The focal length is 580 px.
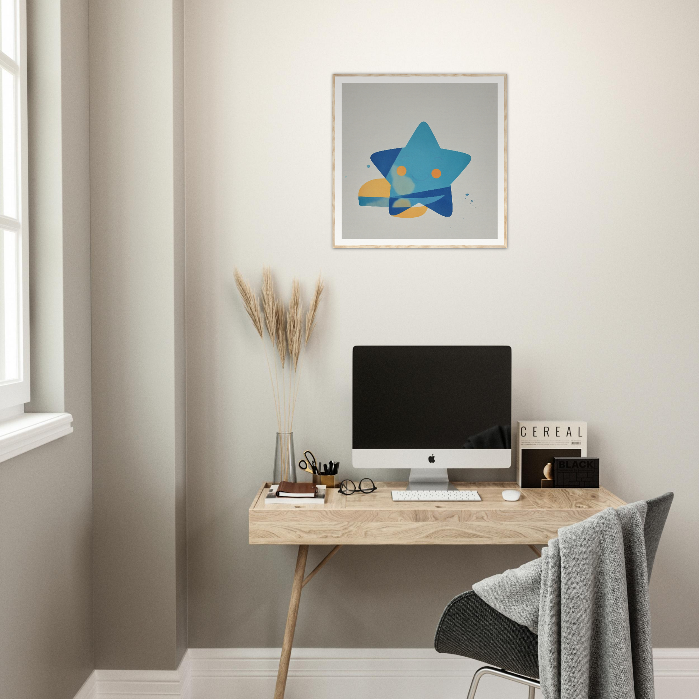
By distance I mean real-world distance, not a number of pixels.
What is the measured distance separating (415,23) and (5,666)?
93.9 inches

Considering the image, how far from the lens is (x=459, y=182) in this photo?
2139 mm

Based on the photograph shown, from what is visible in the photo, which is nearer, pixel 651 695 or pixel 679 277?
pixel 651 695

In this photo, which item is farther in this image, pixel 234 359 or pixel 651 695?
pixel 234 359

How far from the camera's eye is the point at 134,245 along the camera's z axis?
6.53ft

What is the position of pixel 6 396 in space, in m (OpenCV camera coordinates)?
(-0.95, 0.13, 1.61)

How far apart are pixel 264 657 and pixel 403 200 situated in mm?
1781

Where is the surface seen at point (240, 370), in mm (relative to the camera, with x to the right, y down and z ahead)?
(-407, 78, 2172)

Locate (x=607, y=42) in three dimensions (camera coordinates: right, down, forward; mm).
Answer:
(944, -1124, 2133)

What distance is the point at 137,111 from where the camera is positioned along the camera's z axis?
1987 millimetres

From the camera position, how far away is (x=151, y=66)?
6.51 ft

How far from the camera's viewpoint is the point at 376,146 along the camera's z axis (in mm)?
2141

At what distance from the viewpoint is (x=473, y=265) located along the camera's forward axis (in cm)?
215

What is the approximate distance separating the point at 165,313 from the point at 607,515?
58.5 inches

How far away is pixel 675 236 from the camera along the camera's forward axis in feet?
7.06

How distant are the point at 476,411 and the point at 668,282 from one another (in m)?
0.89

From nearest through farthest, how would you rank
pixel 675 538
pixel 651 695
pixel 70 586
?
pixel 651 695
pixel 70 586
pixel 675 538

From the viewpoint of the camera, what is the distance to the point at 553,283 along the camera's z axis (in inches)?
84.9

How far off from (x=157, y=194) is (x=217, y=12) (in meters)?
0.74

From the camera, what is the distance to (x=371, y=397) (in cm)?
198

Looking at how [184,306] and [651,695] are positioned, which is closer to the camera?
[651,695]

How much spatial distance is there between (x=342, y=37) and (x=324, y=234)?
2.36 ft

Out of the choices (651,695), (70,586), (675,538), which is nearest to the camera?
(651,695)
